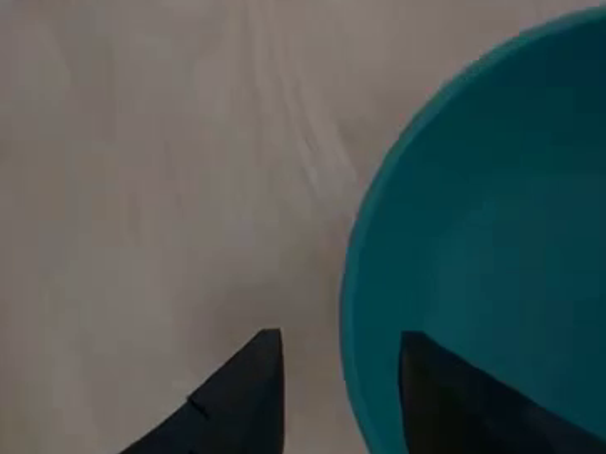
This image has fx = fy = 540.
Prompt: Check: pixel (177,222) nearer than 10 inches to camera? Return a boolean.
Response: true

Prompt: Tell me if pixel (104,50) is farther away than pixel (553,156). Return a boolean.
Response: true

Prompt: How far away does pixel (411,267) sit from the point where this was shot in inches? A rough figure will do.
Response: 6

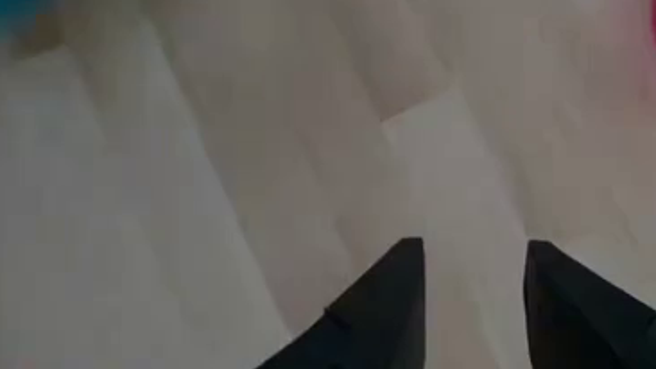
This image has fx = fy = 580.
Prompt: Check: pixel (560,337) nearer than 7.3 inches to camera? Return a boolean.
Response: true

Prompt: How far away does pixel (576,201) sit from the point where this was shot in inches? A rough figure will do.
Response: 12

